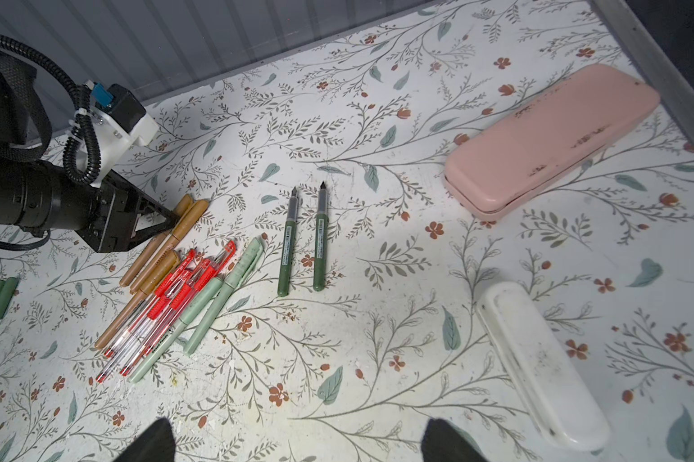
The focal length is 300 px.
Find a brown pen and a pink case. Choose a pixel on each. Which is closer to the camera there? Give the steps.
Brown pen: at (195, 212), depth ≈ 38.4 cm
Pink case: at (525, 152), depth ≈ 26.3 cm
Depths: 26.3 < 38.4
Answer: pink case
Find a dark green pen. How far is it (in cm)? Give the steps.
Position in the image: (294, 199)
Opposite edges: (282, 296), (294, 188)
Size in the image = √((294 - 282)² + (296 - 188)²) = 109 px
True size ≈ 12.0 cm
Distance from the camera = focal length × true size / size in the image = 300 × 12.0 / 109 = 33.0 cm
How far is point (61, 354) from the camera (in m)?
0.376
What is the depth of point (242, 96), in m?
0.463
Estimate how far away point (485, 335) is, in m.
0.248
